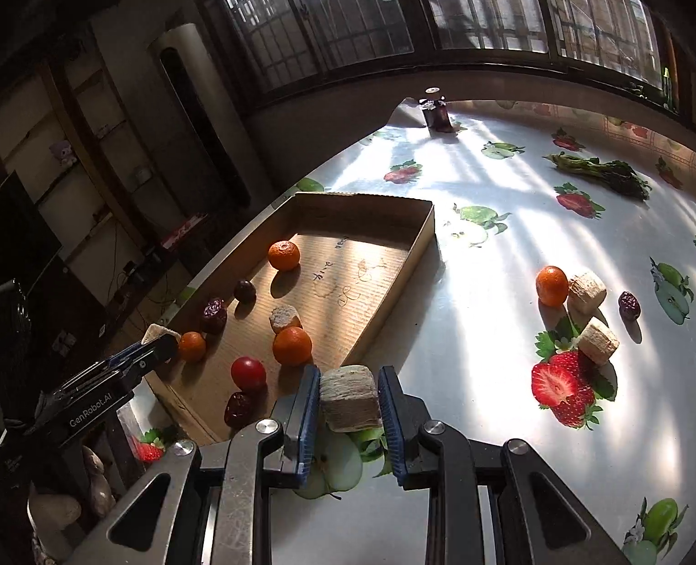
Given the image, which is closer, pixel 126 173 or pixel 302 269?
pixel 302 269

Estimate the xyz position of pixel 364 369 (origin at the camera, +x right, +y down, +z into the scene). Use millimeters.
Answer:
(7, 37, 116)

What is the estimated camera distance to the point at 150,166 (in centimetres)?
141.4

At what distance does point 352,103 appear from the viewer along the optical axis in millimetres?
1303

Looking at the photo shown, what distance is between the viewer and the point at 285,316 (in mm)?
242

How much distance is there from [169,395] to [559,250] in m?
0.411

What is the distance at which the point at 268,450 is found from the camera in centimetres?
6.9

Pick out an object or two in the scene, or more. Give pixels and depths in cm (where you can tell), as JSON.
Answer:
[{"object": "date", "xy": [629, 304]}, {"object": "dark jar", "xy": [437, 113], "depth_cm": 52.1}]

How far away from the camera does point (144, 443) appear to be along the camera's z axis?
0.615ft

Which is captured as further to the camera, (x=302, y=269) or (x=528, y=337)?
(x=302, y=269)

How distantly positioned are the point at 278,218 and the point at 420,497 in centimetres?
35.0

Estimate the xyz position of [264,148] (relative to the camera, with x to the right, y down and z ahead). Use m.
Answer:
(-0.621, -1.020, 1.886)

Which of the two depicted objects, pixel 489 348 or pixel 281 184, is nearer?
pixel 489 348

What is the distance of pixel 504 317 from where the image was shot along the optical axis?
201mm

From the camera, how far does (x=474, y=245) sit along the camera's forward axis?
266 mm

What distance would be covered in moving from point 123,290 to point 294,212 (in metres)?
1.717

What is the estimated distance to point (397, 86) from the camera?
110.5cm

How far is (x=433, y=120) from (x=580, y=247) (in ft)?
1.512
